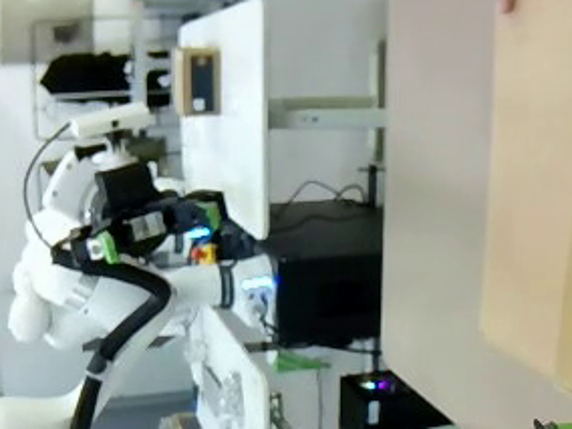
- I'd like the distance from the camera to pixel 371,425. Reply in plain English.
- From where the picture was taken, pixel 371,425 is about 204cm away.
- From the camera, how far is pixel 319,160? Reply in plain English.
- The distance from the camera to pixel 319,160 is 312cm.
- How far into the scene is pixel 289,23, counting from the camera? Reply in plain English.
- Pixel 289,23 appears at a camera distance of 368cm.
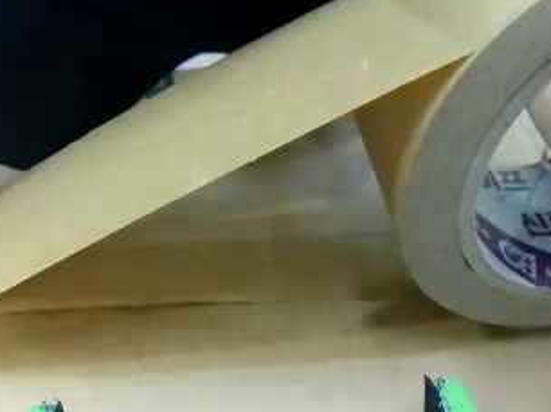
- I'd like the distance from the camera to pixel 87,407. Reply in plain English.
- From where the picture was taken, pixel 87,407 is about 15cm away.
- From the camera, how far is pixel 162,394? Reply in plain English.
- The distance from the camera to pixel 162,394 is 15cm.
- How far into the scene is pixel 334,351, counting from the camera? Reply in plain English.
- Pixel 334,351 appears at a camera distance of 16cm.
